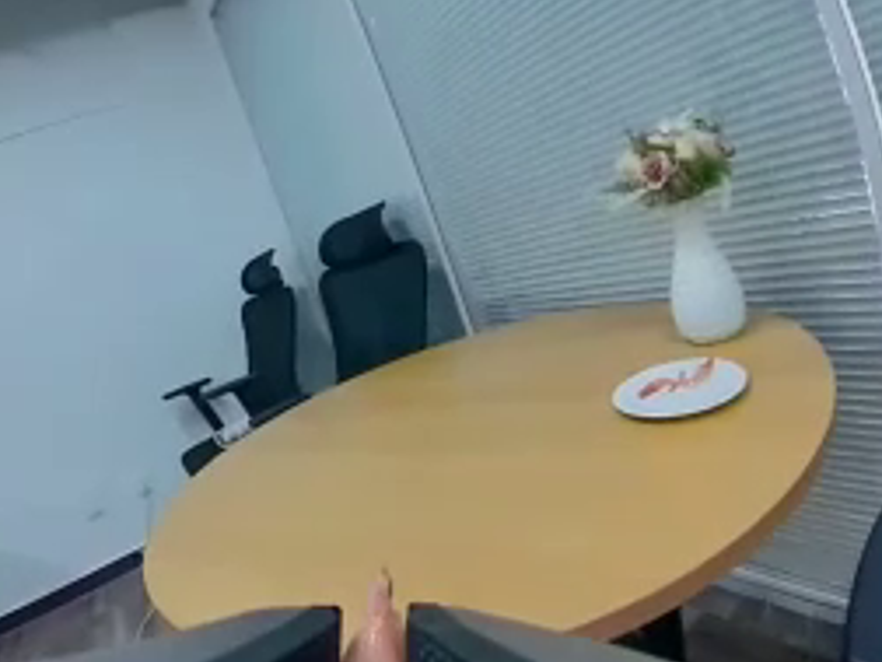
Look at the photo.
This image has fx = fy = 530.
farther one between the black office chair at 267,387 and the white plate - the black office chair
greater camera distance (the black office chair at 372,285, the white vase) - the black office chair
